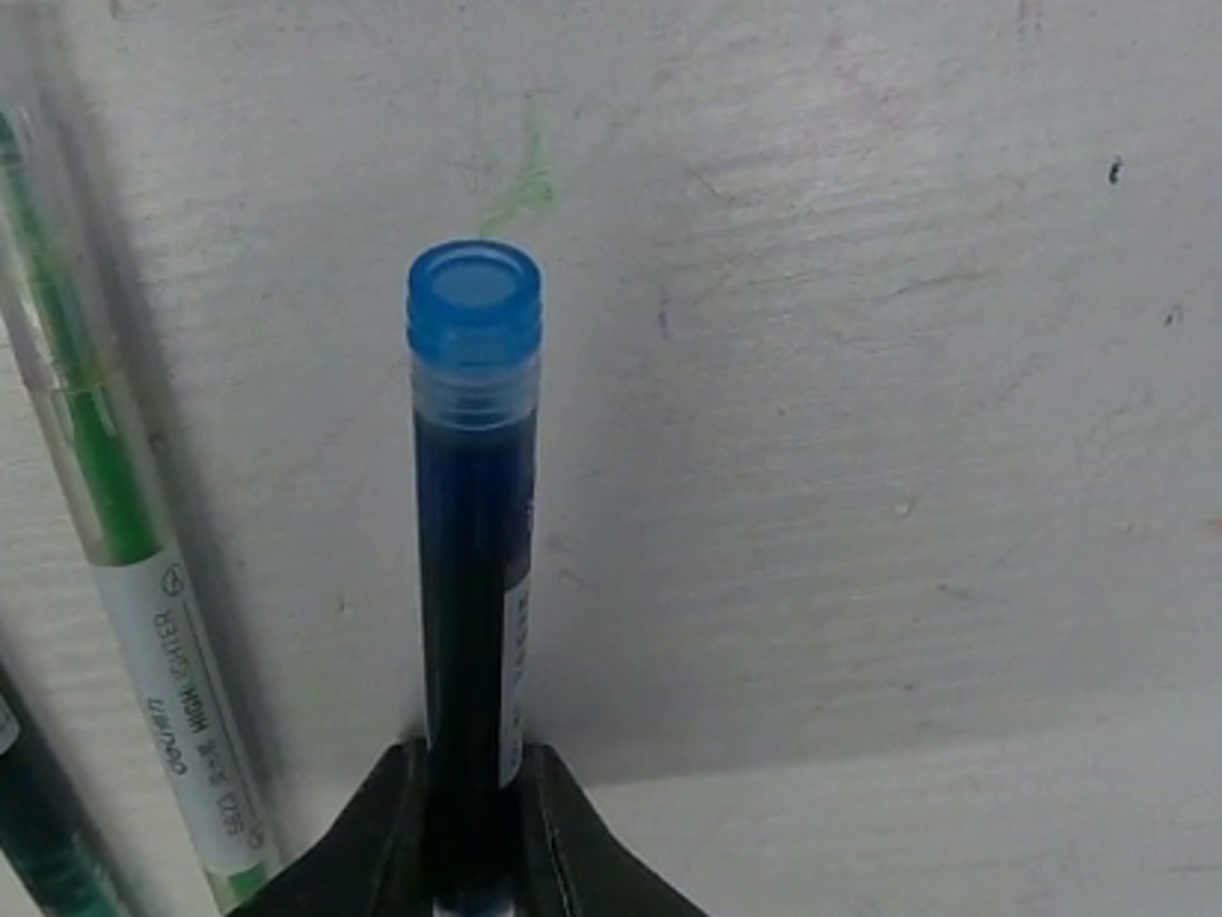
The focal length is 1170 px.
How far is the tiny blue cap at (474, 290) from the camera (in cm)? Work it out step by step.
True size ≈ 1.0 cm
Opposite edges: (474, 241), (474, 372)
Apparent size = 372 − 241 = 131 px
Distance = focal length × true size / apparent size = 1170 × 1.0 / 131 = 8.9 cm
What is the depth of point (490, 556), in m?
0.10
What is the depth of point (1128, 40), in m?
0.10
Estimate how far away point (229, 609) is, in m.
0.14
